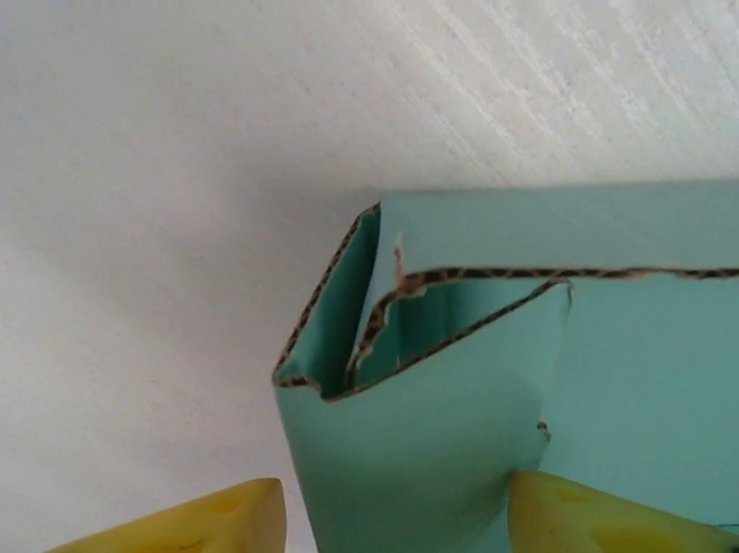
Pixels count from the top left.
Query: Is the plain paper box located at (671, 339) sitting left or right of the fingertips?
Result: The answer is right.
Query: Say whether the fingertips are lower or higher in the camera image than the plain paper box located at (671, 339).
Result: In the camera image, the fingertips appear lower than the plain paper box located at (671, 339).
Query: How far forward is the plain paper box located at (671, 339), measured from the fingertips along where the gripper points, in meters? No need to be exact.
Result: 0.03 meters along the approach axis.
